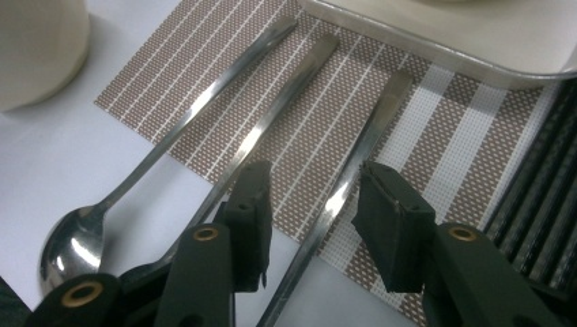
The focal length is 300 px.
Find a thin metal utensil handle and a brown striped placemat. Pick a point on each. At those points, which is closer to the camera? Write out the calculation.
Thin metal utensil handle: pixel (275, 33), depth ≈ 15.5 cm
Brown striped placemat: pixel (462, 131), depth ≈ 12.5 cm
Depths: 12.5 < 15.5
Answer: brown striped placemat
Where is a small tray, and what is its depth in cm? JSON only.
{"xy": [504, 41], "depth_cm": 13.3}
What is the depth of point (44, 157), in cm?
16.0
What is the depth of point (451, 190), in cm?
11.8
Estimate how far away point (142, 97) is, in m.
0.16
